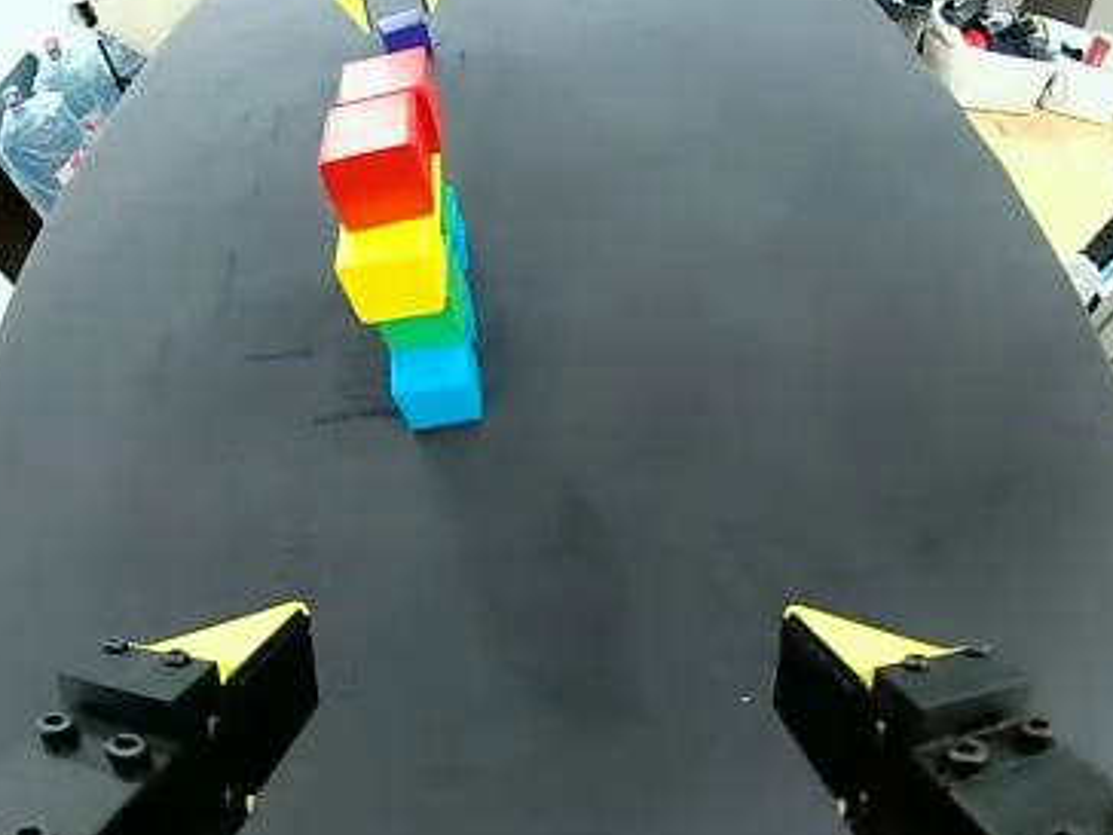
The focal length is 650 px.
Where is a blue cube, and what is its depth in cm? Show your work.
Pixel: (435, 380)
Edges: (392, 391), (481, 383)
Span in the image = sqrt((481 - 392)^2 + (391 - 383)^2) = 89 px
True span ≈ 3.4 cm
Depth = focal length * true span / span in the image = 650 * 3.4 / 89 = 24.8 cm
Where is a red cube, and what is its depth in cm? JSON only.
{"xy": [374, 160], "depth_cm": 18.2}
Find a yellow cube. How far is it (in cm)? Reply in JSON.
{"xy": [395, 267], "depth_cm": 19.7}
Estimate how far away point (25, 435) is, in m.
0.286
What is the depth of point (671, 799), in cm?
18.0
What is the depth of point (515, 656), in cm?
21.3
